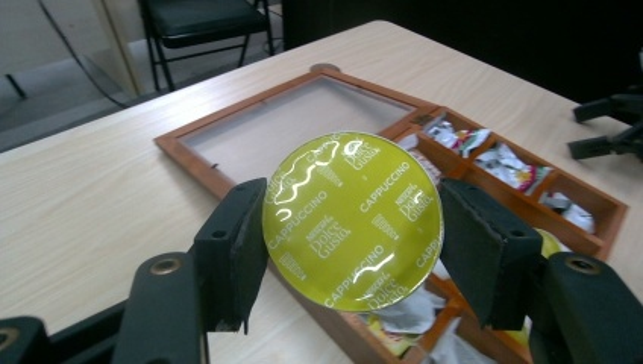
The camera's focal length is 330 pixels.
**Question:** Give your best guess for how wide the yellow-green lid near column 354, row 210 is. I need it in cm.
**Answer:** 4.9cm

